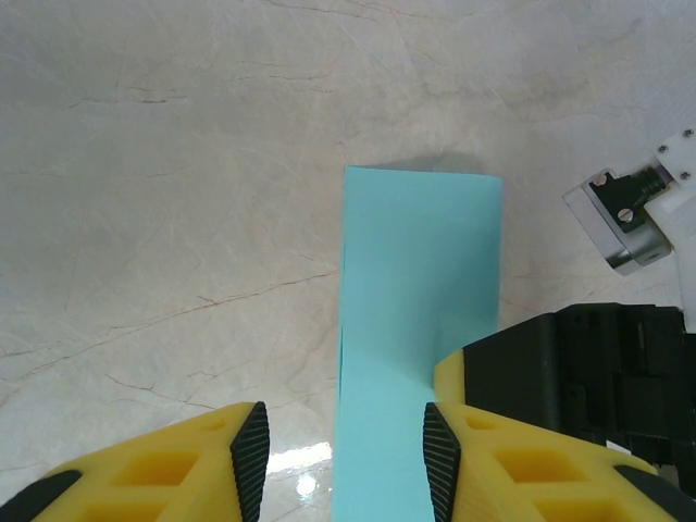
Please tell me whether the spot at (654, 285) or the spot at (294, 185) is farther from the camera.
The spot at (654, 285).
Tell me how far into the scene the spot at (236, 140) sits, measured from the camera. Measure in centimetres. Round it.
About 17 centimetres.
Work out how far the spot at (56, 63) is from the camera's viewpoint. Measure in centimetres. Round it.
About 14 centimetres.
Tell me the distance from the camera to the spot at (581, 136). Measure in centimetres. Round it.
About 30 centimetres.
Which of the spot at (181, 241) and the spot at (67, 475) is the camera farther from?
The spot at (181, 241).
